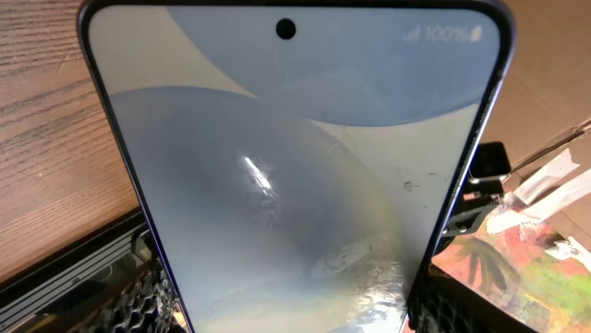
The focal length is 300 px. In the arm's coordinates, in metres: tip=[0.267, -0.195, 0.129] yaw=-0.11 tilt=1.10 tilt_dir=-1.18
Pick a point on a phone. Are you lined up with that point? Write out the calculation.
Phone: pixel (298, 109)
Where the gripper would land if lowered straight down: (293, 273)
Gap right in the image ≈ 0.026 m
Gap up in the image ≈ 0.044 m
Image right, in the arm's axes = (cos(yaw), sin(yaw)) = (cos(-0.11), sin(-0.11)) = (0.994, -0.110)
Image up, in the arm's axes = (-sin(yaw), cos(yaw)) = (0.110, 0.994)
Move = gap right × image right + gap up × image up = 0.026 × (0.994, -0.110) + 0.044 × (0.110, 0.994) = (0.031, 0.041) m
Goal = tip + move = (0.267, -0.195) + (0.031, 0.041) = (0.298, -0.154) m
Length of the move = √(0.031² + 0.041²) = 0.051 m
Lined up (within 0.02 m)? 0.051 ≥ 0.02, so no
